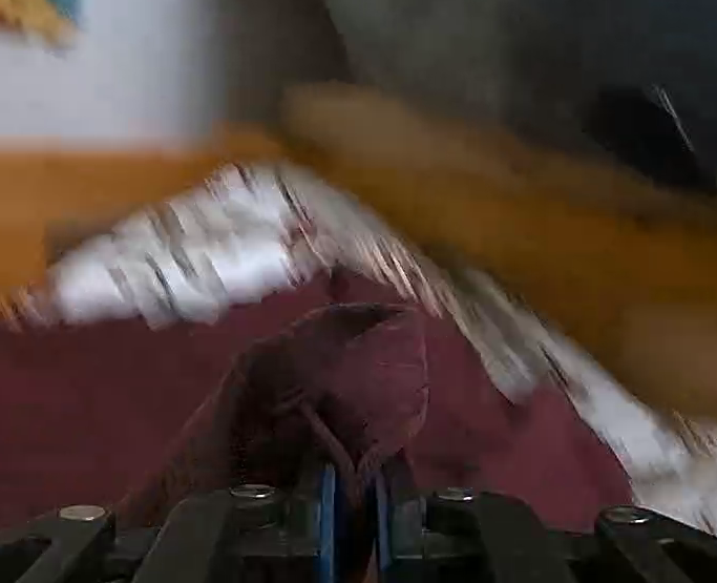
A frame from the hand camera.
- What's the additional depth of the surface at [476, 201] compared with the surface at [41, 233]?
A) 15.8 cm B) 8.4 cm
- B
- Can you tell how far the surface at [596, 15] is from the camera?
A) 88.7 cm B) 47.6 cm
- B
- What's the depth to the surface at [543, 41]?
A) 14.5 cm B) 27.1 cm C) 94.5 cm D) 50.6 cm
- D
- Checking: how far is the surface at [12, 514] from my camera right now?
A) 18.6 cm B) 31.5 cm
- B
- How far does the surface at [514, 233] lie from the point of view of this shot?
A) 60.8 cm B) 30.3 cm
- A
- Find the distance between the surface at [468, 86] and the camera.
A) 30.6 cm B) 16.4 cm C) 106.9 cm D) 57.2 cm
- D
